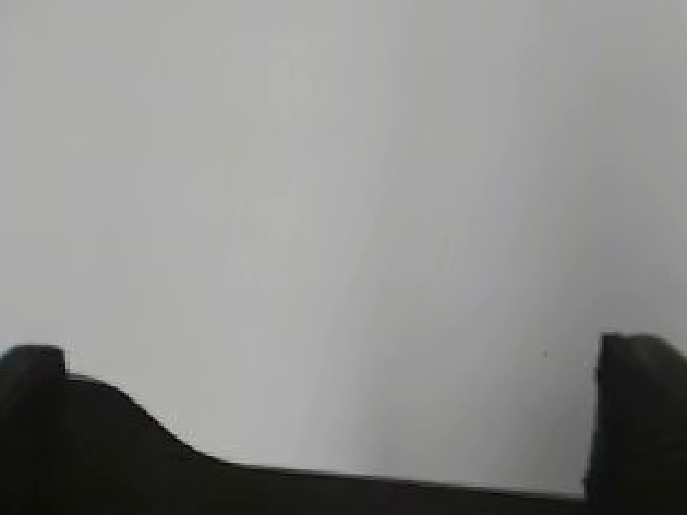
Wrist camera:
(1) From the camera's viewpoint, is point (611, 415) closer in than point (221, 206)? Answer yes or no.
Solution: Yes.
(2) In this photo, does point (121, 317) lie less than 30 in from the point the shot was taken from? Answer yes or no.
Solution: Yes.
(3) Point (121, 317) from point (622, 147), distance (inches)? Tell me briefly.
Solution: That's roughly 7.3 in.
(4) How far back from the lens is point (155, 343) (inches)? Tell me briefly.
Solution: Estimated at 14.5 in.
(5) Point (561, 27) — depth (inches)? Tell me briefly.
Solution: Looks like 15.6 in.
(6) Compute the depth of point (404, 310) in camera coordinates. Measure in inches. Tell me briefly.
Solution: Point (404, 310) sits about 14.4 in away.
